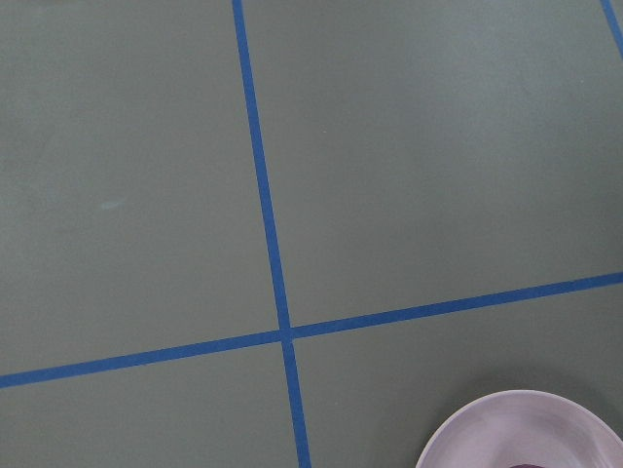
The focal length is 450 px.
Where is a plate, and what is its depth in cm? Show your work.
Position in the image: (513, 428)
Opposite edges: (438, 429), (610, 429)
Size in pixels = 610 − 438 = 172 px
Real size ≈ 14.3 cm
Distance from the camera = focal length × real size ÷ size in pixels = 450 × 14.3 ÷ 172 = 37.4 cm
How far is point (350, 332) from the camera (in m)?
0.404
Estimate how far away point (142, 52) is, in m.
0.458
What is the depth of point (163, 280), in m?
0.408
